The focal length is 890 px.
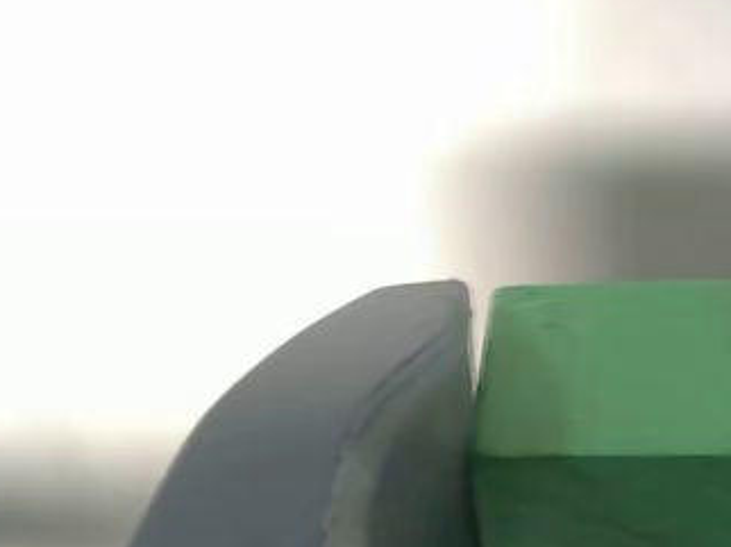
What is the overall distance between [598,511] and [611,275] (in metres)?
0.13

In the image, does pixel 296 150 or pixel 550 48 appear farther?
pixel 296 150

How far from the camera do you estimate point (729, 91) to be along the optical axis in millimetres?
196

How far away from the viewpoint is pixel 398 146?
0.721 ft

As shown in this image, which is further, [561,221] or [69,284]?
[69,284]

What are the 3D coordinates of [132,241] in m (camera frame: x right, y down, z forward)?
(-0.062, -0.008, 0.250)

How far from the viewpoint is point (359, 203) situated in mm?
230

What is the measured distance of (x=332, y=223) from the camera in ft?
0.77

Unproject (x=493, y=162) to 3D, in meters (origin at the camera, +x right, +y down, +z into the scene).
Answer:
(0.031, -0.027, 0.217)

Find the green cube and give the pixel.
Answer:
(629, 464)

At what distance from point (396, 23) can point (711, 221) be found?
0.09 metres

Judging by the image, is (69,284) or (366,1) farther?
(69,284)

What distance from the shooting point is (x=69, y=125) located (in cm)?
23.6

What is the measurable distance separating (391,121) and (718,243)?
0.09 meters

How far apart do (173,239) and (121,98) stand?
0.04m

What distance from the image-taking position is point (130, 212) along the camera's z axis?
24.6 centimetres

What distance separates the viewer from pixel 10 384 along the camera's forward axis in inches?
11.39

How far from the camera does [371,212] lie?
0.23 meters
